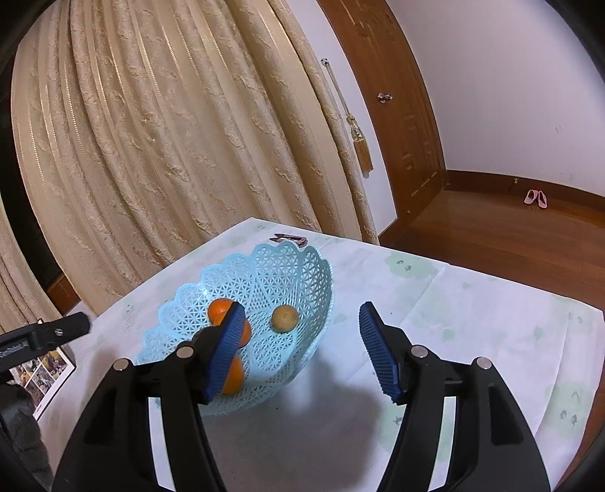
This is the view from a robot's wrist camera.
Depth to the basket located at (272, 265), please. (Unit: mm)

274 mm.

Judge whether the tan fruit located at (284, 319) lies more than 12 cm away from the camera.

Yes.

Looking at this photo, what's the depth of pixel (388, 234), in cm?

144.7 cm.

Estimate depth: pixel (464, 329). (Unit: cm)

14.1 cm.

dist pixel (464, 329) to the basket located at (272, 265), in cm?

21.3 cm.

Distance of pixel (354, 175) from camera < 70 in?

Yes.

